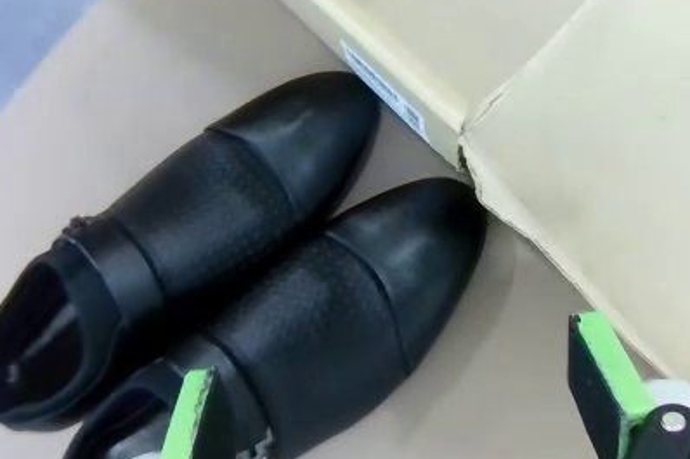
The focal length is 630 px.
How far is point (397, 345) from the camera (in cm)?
29.7
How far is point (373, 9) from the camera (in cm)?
35.9
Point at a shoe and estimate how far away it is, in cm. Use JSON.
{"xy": [141, 272], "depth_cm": 27.6}
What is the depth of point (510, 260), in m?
0.325
